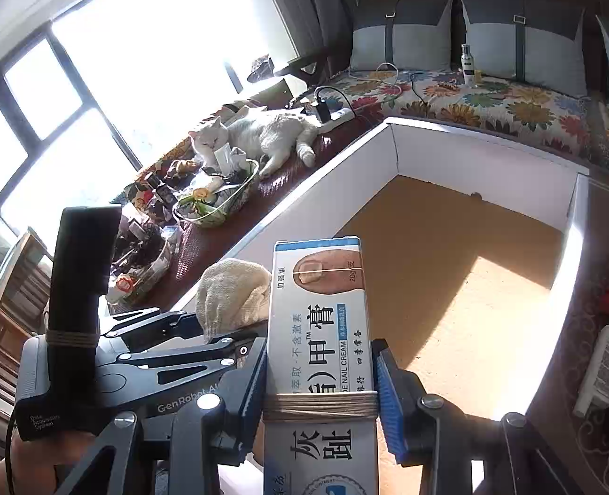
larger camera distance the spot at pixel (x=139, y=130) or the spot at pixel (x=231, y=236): The spot at pixel (x=139, y=130)
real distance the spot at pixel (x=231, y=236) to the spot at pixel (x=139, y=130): 102 inches
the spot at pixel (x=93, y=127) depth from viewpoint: 82 inches
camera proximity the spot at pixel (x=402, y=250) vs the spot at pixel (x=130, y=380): The spot at pixel (x=130, y=380)
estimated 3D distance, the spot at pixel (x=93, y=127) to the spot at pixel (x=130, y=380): 121 inches
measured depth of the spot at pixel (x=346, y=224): 16 inches
